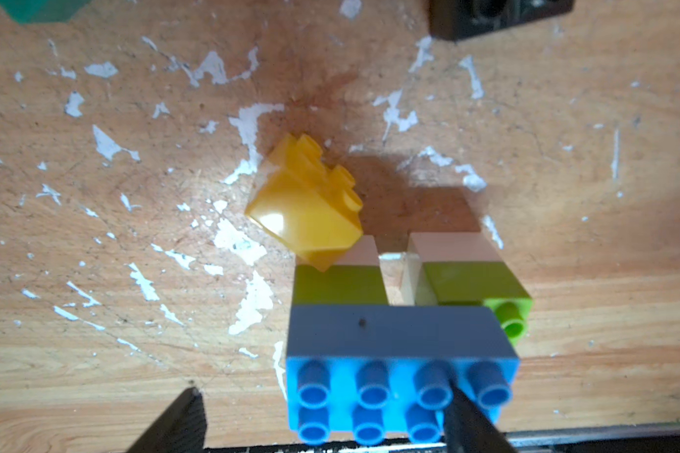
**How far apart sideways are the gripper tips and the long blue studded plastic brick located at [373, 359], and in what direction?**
1.5 centimetres right

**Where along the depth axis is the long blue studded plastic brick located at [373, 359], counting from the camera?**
8.9 centimetres

